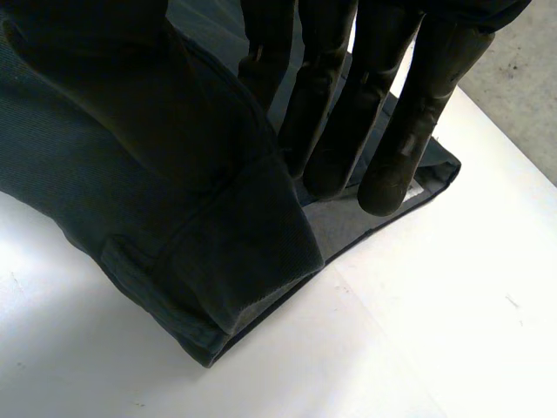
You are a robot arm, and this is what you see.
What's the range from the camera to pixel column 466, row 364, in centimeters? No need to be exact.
It's roughly 24 centimeters from the lens.

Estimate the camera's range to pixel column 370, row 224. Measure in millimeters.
269 millimeters, roughly.

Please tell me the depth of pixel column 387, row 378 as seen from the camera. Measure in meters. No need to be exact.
The camera is 0.21 meters from pixel column 387, row 378.

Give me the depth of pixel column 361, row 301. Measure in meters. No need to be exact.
Estimated at 0.23 meters.

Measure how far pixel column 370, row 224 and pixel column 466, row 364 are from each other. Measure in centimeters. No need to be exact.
Straight line: 12 centimeters.

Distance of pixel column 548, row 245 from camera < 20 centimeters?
No

